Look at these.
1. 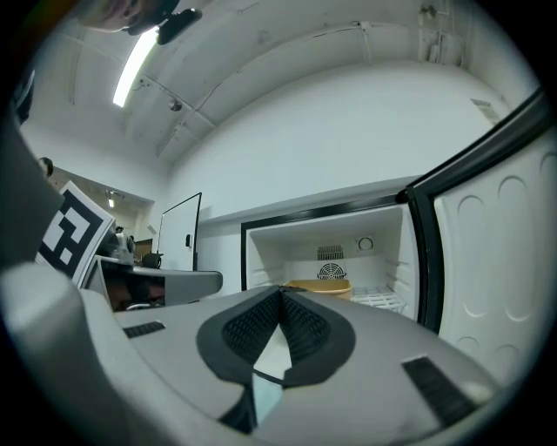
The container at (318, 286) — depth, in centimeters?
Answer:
33.9
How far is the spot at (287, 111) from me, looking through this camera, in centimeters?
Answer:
103.8
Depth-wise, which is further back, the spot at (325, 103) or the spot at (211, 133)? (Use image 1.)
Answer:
spot at (211, 133)
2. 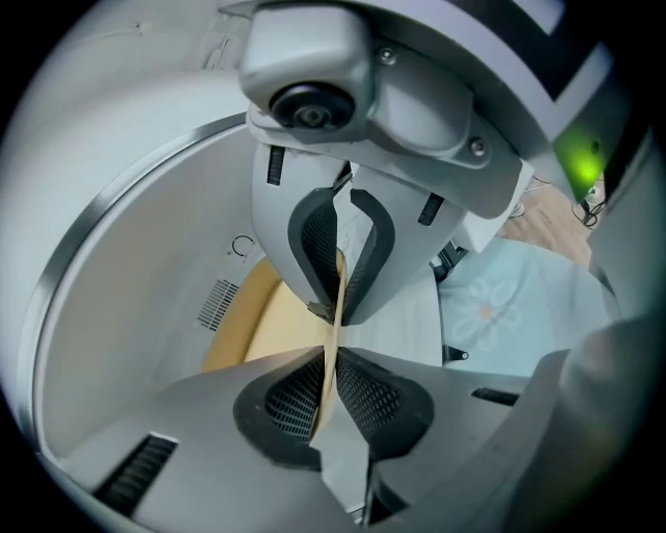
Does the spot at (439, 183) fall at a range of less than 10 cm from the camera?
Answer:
yes
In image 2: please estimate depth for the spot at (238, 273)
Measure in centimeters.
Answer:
26.5
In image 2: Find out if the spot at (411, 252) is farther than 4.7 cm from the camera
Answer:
yes
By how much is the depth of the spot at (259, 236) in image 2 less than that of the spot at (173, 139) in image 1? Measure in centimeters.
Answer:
170.3
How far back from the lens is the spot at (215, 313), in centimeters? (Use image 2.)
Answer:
21.8
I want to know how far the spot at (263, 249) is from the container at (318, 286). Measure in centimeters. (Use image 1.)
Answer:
19.3
